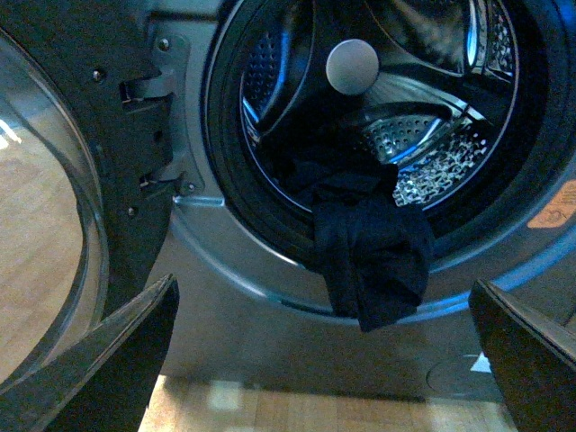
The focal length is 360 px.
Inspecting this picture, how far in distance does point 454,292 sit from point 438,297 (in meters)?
0.019

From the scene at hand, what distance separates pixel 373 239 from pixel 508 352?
1.163 feet

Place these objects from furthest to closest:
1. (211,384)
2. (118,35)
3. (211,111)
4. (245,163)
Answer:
(211,384) > (245,163) > (211,111) > (118,35)

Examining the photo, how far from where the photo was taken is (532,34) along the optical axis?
1.116ft

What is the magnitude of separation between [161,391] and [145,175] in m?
0.411

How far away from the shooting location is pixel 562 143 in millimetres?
359

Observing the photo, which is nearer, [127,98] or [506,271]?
[127,98]

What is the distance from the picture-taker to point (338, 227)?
0.451 meters

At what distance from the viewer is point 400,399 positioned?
58.4cm

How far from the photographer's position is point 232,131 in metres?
0.375

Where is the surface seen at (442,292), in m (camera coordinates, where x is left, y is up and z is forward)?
(-0.194, -0.090, 0.449)

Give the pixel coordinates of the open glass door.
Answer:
[45,207]

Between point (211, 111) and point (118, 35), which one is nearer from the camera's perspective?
point (118, 35)

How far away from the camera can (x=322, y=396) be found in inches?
23.14

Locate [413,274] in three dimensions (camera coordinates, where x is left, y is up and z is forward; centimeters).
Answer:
(-14.9, -6.2, 42.4)

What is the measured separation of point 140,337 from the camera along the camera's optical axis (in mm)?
78

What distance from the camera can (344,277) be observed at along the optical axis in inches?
17.20

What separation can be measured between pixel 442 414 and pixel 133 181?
571 millimetres
